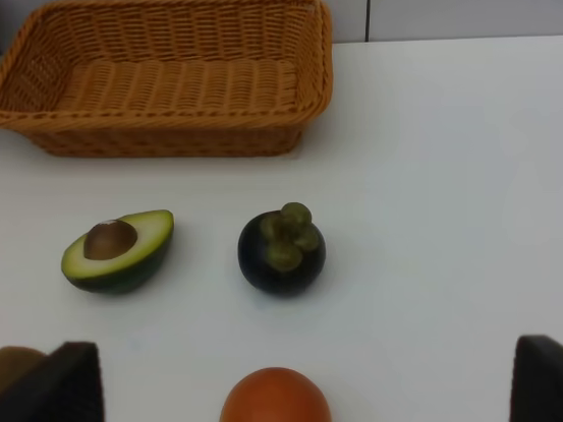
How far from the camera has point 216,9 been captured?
62.8 cm

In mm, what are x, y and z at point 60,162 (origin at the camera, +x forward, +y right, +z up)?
(578, -206, 46)

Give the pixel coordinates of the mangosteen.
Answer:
[281,248]

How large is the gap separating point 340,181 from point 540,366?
43.3 cm

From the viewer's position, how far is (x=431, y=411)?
0.39 meters

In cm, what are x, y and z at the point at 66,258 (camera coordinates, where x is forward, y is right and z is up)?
(44.3, -15.4, -3.4)

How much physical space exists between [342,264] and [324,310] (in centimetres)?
4.5

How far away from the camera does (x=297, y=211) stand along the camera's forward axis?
1.419 ft

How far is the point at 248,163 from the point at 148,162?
0.09 metres

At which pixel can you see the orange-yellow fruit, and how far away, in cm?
(273,411), 33.3 cm

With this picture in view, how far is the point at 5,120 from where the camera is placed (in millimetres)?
508

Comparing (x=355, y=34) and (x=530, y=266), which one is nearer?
(x=530, y=266)

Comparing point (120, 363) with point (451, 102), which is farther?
point (451, 102)

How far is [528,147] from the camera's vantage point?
0.55 metres

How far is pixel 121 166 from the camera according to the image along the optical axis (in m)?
0.57

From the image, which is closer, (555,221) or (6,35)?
(555,221)

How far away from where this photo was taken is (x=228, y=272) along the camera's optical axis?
47.4 cm

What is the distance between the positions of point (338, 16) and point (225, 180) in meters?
0.24

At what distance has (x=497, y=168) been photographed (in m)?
0.53

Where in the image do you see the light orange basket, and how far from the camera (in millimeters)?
(156, 134), 531 millimeters
